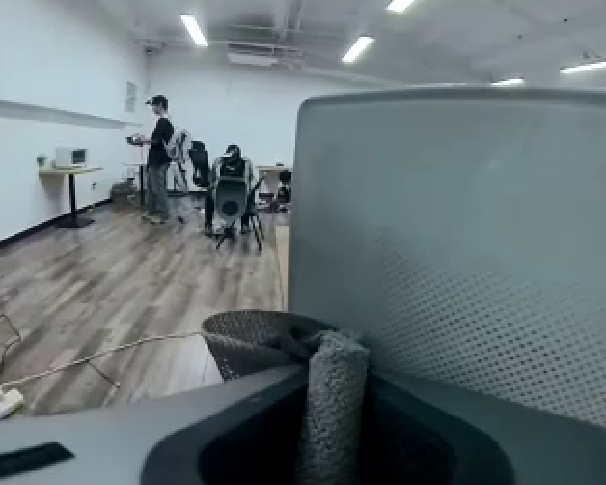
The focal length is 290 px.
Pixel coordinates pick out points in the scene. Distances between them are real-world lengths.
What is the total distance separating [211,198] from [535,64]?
5.614 m

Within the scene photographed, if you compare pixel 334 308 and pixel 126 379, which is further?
pixel 126 379

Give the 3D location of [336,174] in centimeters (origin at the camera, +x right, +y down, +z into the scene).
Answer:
(1.2, -2.5, 10.5)

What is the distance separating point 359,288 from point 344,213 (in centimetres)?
2.8

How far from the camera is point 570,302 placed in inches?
2.05

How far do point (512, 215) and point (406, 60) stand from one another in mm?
6060

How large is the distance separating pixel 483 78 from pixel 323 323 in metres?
6.455

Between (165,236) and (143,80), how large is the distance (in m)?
3.805

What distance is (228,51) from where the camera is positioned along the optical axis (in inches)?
188.07

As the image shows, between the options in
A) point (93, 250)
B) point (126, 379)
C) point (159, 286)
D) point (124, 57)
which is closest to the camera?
point (126, 379)

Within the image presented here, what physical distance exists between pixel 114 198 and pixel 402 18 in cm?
553.8

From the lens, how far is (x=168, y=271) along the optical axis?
2435 millimetres

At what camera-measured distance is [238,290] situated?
87.08 inches

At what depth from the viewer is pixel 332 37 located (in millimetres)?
4590

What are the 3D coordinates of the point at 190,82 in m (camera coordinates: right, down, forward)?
(-2.231, -3.010, 5.036)

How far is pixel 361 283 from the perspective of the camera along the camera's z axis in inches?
4.05

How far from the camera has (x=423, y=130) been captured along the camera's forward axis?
0.249ft

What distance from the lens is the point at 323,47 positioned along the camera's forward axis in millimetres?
4714

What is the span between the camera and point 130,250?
2822mm

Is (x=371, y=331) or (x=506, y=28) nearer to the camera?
(x=371, y=331)

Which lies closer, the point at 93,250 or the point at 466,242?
the point at 466,242

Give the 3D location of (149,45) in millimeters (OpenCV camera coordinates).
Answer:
(-3044, -3669, 4661)

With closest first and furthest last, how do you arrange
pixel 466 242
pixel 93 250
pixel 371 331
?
pixel 466 242 < pixel 371 331 < pixel 93 250
